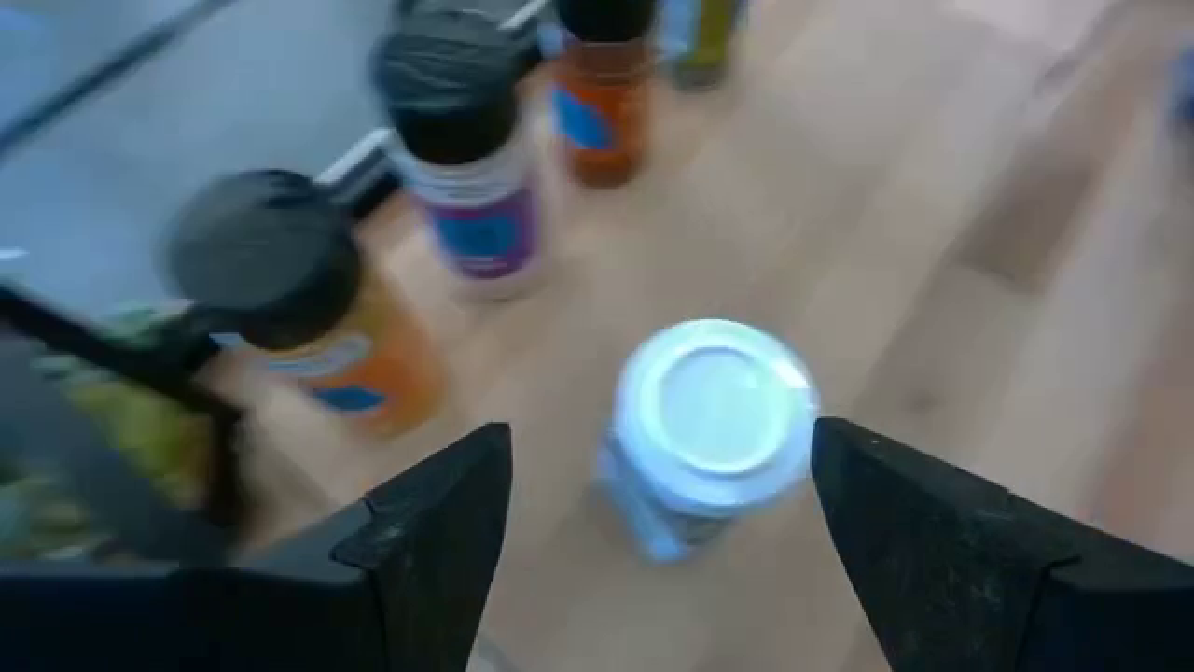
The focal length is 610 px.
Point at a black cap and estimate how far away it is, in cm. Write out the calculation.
Location: (263, 254)
Edge pixels: (202, 191), (334, 323)
Apparent size = sqrt((334 - 202)**2 + (323 - 191)**2) = 187 px
Actual size ~ 4.7 cm
Distance from the camera = focal length * actual size / apparent size = 610 * 4.7 / 187 = 15.3 cm
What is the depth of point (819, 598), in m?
0.258
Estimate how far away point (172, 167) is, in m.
1.341
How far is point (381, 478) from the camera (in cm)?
23.6
